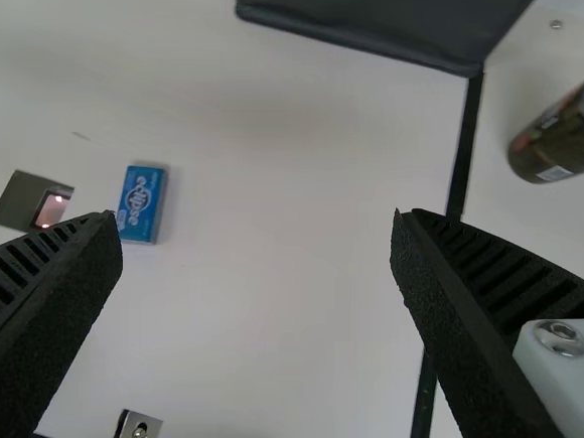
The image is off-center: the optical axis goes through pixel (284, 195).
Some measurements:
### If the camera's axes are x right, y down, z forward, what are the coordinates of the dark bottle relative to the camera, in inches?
(10.0, -1.8, 14.1)

